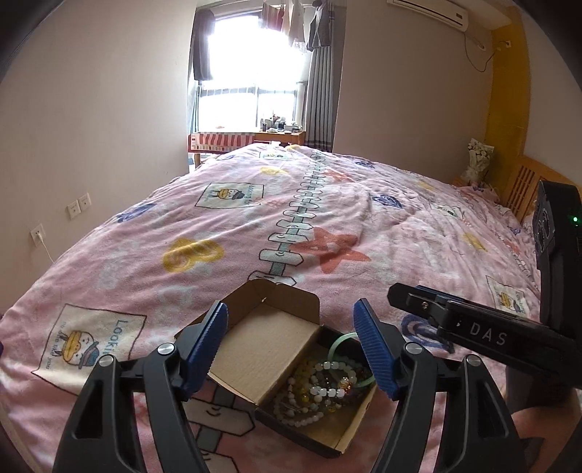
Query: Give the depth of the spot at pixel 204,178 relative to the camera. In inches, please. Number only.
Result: 28.7
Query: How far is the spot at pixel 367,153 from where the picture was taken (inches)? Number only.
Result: 69.6
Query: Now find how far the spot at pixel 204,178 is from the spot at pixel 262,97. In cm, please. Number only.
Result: 221.0
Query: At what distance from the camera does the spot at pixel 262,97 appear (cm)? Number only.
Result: 225.1
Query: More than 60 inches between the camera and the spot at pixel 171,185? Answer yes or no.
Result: No
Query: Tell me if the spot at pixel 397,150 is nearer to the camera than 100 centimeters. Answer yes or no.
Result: No
